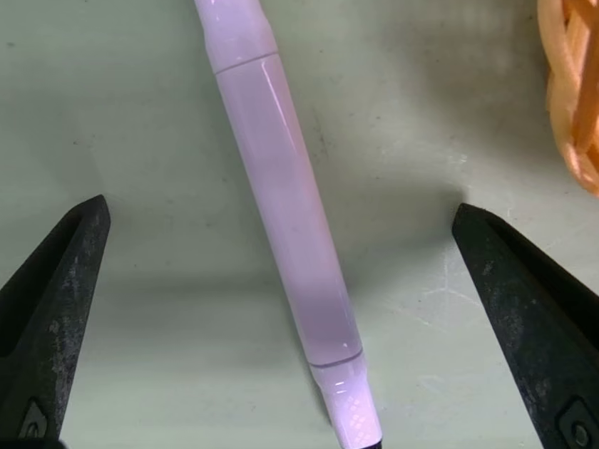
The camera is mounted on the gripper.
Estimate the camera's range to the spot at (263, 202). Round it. It's roughly 0.11 m from the lens.
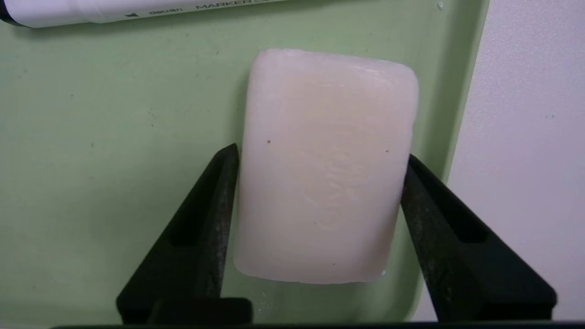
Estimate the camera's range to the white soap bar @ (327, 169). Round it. It's roughly 0.10 m from the lens.
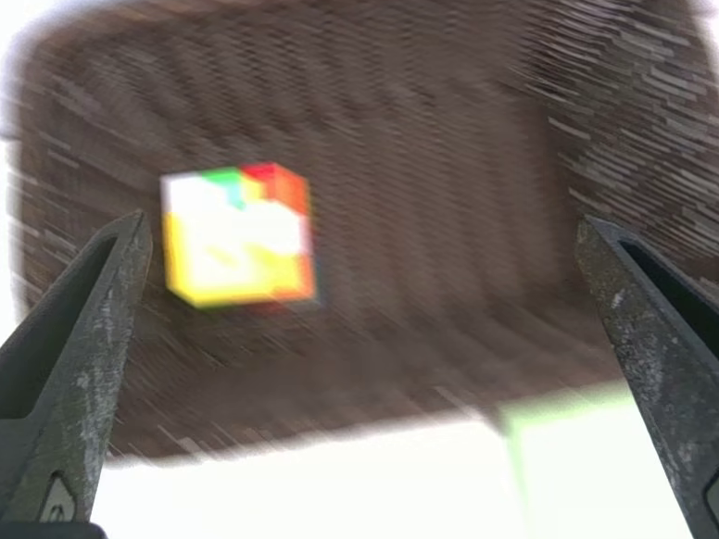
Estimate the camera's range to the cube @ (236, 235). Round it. It's roughly 0.27 m from the lens.
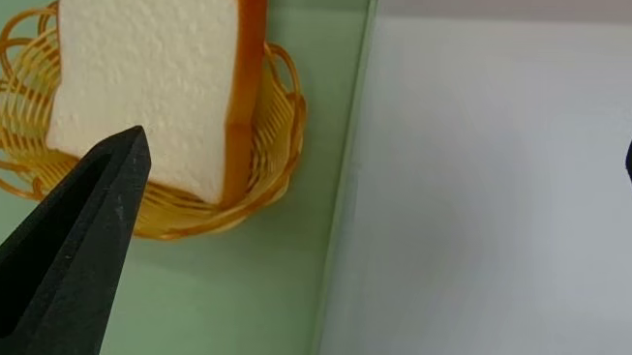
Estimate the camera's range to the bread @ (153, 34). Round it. It's roughly 0.29 m from the lens.
